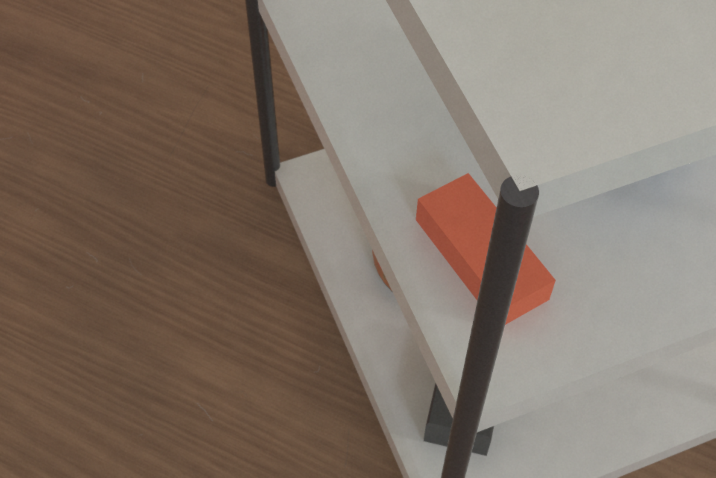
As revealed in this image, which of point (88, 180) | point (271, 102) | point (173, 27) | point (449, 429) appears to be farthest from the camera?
point (173, 27)

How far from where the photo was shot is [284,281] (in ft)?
1.94

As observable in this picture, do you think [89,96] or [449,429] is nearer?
[449,429]

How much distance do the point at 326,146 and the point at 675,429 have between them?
0.23 meters

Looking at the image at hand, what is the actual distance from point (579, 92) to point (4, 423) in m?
0.38

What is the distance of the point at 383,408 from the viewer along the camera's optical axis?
0.54 m

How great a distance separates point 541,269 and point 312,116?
12.7 cm

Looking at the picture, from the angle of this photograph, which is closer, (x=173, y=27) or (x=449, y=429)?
(x=449, y=429)

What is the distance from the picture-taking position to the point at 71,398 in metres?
0.55

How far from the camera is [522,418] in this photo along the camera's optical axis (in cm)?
53.4

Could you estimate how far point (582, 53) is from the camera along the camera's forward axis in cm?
28.3

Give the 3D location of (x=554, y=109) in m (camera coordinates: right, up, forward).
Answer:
(0.050, 0.033, 0.273)

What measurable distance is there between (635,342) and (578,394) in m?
0.15

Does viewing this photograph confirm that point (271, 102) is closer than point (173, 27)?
Yes

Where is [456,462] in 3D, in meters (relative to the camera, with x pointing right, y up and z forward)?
(0.037, -0.083, 0.401)

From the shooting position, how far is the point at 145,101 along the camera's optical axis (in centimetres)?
65.8

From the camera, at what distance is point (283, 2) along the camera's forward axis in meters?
0.49

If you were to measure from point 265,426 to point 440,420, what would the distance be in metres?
0.09

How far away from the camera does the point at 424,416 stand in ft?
1.75

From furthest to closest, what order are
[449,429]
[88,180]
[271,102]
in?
1. [88,180]
2. [271,102]
3. [449,429]

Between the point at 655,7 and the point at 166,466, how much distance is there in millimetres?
347

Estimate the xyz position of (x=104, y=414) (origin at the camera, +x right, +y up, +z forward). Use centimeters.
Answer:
(-12.9, -8.9, 54.9)

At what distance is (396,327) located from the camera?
0.56 m
